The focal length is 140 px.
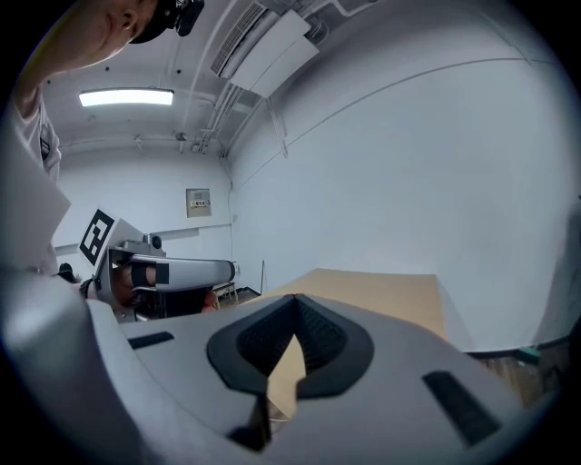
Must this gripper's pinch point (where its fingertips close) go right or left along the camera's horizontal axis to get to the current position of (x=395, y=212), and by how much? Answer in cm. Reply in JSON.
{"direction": "right", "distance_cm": 67.6}

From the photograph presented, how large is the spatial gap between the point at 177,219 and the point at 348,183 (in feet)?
8.81

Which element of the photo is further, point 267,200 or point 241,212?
point 241,212

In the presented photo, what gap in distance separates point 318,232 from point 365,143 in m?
0.83

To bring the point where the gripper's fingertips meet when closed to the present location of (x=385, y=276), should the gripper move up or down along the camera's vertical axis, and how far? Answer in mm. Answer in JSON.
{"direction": "down", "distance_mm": 269}

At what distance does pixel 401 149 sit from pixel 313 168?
0.74 m

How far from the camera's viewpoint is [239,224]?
2.53 m

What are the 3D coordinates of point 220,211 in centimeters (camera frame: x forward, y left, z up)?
(253.1, 146.9, 36.9)

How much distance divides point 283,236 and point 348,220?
819 mm

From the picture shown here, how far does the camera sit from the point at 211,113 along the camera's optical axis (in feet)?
5.12

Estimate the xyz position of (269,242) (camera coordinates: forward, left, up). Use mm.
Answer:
(1863, 339, -183)

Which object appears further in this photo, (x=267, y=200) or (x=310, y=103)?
(x=267, y=200)

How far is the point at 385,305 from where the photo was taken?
53.3cm

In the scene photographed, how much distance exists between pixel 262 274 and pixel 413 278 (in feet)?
6.41

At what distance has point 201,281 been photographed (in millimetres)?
109

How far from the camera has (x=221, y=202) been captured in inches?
100.24

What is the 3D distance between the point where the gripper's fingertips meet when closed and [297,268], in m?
1.47

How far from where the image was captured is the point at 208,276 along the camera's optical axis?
115 mm

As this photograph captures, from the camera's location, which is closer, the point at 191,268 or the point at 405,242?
the point at 191,268

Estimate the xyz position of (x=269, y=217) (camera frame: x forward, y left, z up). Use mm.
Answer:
(1793, 326, 161)

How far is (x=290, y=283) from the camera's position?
1.03m

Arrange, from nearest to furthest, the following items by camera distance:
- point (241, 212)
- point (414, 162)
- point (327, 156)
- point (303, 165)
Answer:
point (414, 162)
point (327, 156)
point (303, 165)
point (241, 212)

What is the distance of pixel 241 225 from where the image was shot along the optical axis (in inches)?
97.07

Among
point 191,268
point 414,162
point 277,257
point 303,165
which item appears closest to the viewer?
point 191,268

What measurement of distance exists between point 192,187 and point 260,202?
5.047ft

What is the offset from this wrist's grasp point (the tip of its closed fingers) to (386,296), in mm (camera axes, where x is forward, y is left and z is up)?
(493, -493, -299)

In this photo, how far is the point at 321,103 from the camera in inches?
40.11
